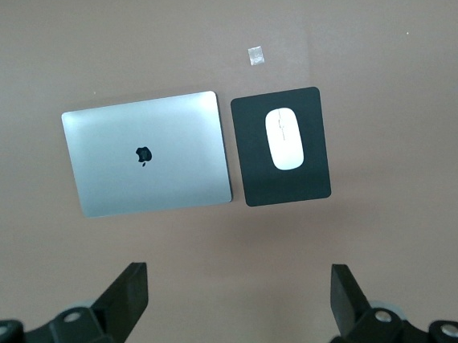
If the white mouse and the silver laptop swapped places, on which side of the white mouse would the silver laptop then be in the image, right or left?
=> right
Turned a quarter turn counterclockwise, would the white mouse sit above the silver laptop in the picture?
=> yes
If the silver laptop were laid flat and centered on top of the white mouse, would it overhang the edges?
=> yes
Suppose a gap were cut just big enough for the silver laptop to drop through. Could the white mouse be dropped through it?
=> yes
